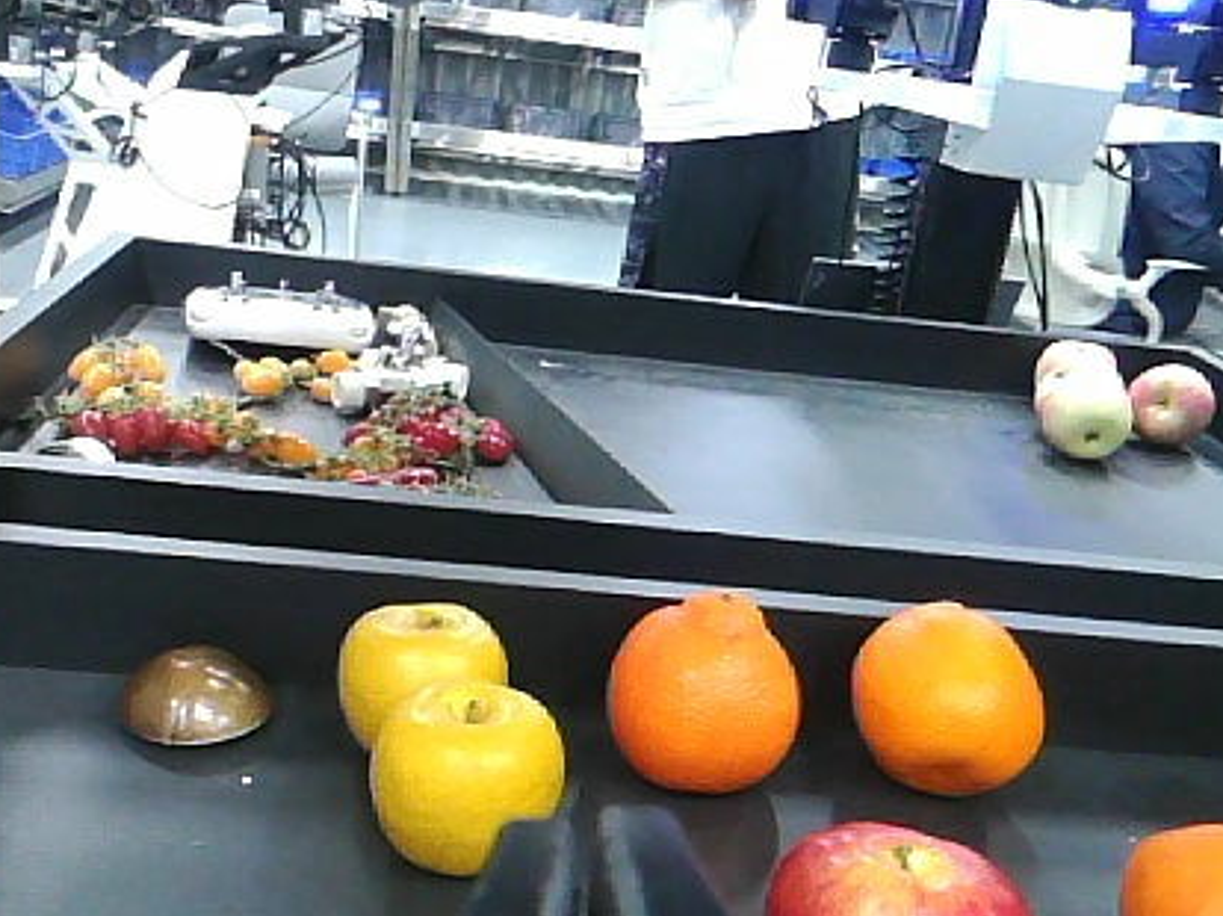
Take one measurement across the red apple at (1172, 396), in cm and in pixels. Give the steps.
Real size: about 7.9 cm
Endpoints: (1172, 364), (1172, 444)
Size in the image = 444 - 364 = 80 px
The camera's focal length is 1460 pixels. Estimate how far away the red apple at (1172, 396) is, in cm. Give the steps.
Distance from the camera = focal length * real size / size in the image = 1460 * 7.9 / 80 = 144.2 cm
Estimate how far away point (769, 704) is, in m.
0.687
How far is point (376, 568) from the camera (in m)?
0.750
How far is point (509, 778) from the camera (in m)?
0.598
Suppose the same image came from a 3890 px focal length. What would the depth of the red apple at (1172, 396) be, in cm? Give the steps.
Distance from the camera = focal length * real size / size in the image = 3890 * 7.9 / 80 = 384.1 cm
